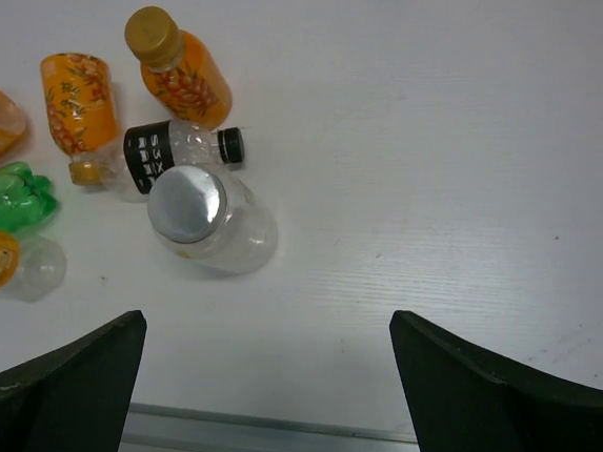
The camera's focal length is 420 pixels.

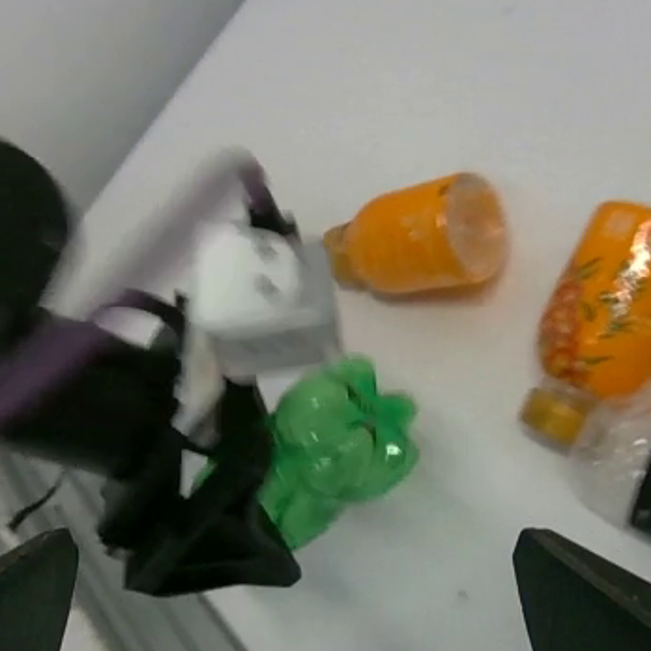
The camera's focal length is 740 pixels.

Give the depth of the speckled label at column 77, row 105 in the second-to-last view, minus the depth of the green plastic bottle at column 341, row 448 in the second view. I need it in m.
0.073 meters

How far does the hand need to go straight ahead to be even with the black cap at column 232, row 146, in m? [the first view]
0.234 meters

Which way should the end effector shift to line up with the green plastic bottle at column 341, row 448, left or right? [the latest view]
Right

